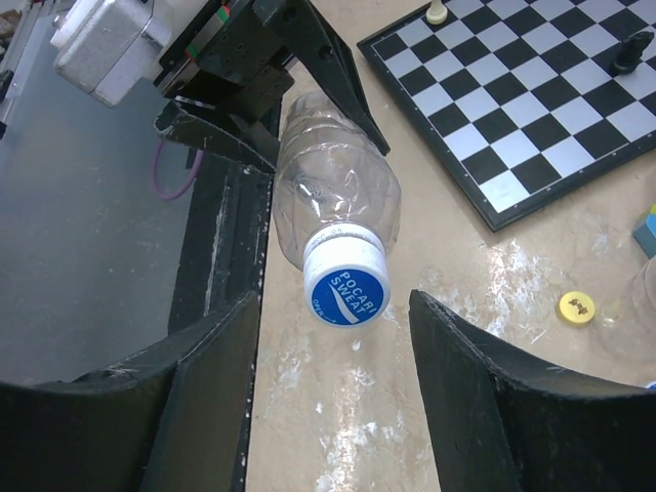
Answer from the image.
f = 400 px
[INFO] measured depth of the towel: Not in this picture.
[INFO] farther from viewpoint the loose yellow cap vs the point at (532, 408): The loose yellow cap.
